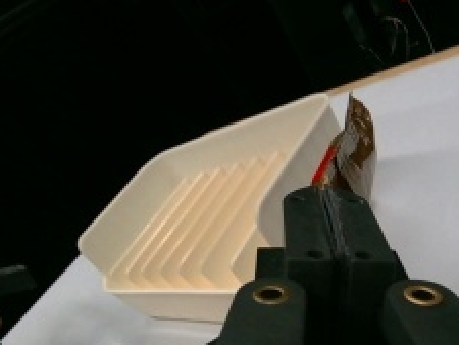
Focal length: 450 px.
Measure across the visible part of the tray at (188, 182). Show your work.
Physical size ≈ 20.6 cm
Edge pixels: (130, 306), (279, 109)
Apparent size = √((279 − 130)² + (306 − 109)²) = 247 px
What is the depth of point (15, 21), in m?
1.129
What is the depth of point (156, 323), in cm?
39.5
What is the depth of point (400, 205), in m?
0.323
